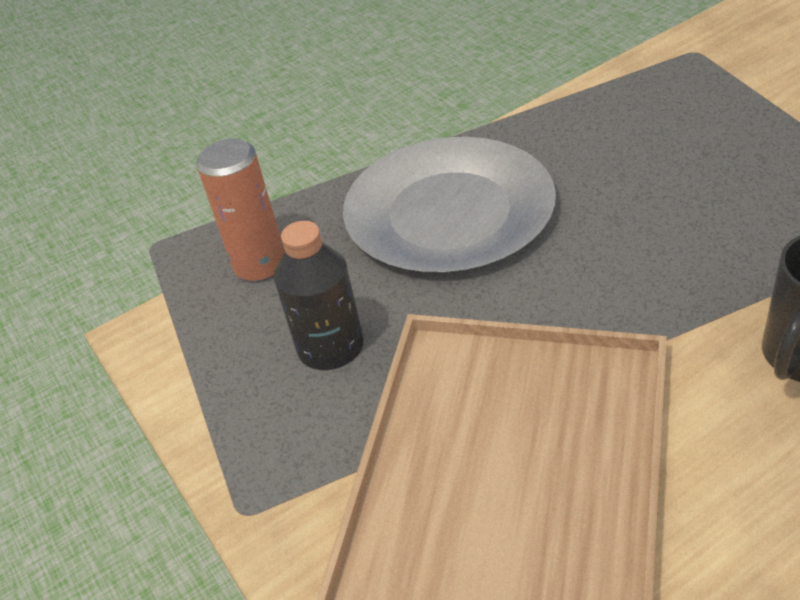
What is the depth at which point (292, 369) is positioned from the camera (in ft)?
2.590

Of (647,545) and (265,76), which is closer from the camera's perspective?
(647,545)

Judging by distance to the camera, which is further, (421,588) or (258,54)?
(258,54)

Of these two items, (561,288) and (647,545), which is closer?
(647,545)

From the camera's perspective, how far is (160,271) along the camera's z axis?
35.66 inches

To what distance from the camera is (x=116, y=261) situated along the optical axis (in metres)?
1.924

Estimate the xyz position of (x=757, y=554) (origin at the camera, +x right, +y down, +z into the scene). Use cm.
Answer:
(24.2, 17.2, 61.6)

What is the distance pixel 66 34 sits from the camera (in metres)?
2.716

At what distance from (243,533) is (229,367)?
6.70 inches

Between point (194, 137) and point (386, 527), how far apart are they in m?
1.733

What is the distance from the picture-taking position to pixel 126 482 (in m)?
1.509

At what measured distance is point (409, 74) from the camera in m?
2.305

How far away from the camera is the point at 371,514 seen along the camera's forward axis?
672mm

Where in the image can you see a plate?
[449, 204]

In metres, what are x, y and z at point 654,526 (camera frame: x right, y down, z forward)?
(0.174, 0.155, 0.621)

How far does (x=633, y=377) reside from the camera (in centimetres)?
73.1

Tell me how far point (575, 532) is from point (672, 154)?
45.5 cm

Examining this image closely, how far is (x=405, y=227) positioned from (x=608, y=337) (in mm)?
246
